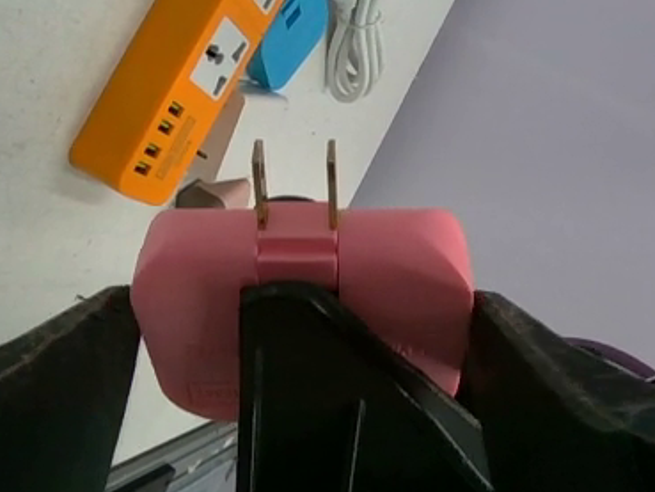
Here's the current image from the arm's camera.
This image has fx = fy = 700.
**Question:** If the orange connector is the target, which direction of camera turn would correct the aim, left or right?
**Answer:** left

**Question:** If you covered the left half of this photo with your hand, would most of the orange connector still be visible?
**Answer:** no

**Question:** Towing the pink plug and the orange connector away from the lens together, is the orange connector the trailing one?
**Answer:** no

